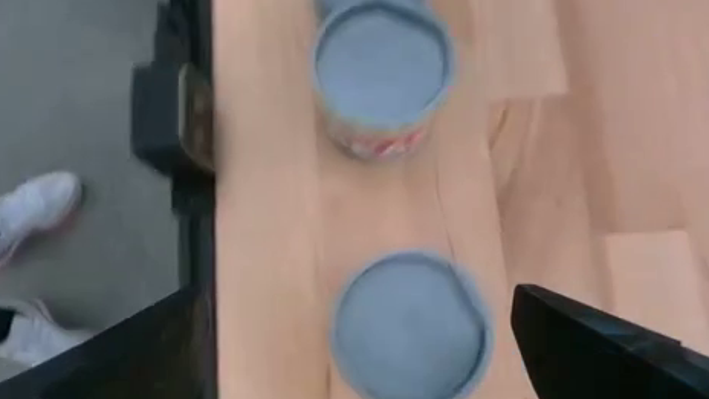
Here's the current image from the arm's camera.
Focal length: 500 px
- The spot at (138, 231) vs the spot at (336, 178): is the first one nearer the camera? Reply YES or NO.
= NO.
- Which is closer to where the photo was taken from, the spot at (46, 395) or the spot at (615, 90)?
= spot at (46, 395)
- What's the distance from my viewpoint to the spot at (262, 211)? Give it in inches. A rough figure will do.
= 10
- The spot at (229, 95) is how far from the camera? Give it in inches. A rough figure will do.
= 11
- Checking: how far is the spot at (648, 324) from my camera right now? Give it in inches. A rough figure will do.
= 10
